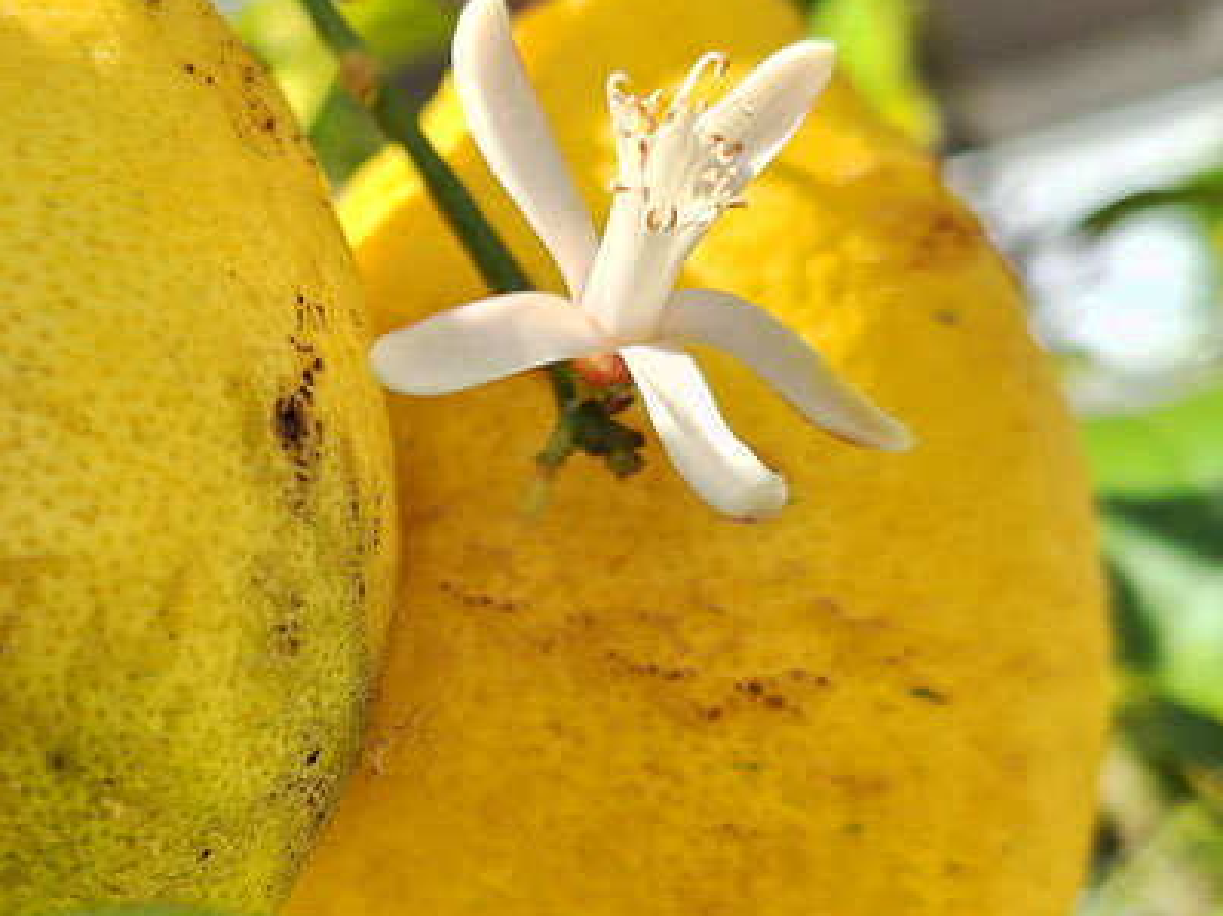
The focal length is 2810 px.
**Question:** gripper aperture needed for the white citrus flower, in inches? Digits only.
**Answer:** 1.3

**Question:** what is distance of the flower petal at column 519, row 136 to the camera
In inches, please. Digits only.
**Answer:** 7.2

